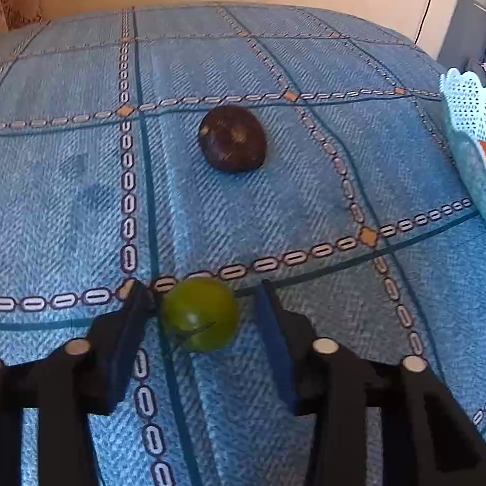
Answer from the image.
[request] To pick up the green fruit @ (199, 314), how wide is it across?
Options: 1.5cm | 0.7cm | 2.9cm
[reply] 2.9cm
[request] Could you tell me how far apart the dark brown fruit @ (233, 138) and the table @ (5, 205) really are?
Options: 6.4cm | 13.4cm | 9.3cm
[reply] 13.4cm
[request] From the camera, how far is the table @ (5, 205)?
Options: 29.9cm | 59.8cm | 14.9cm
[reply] 14.9cm
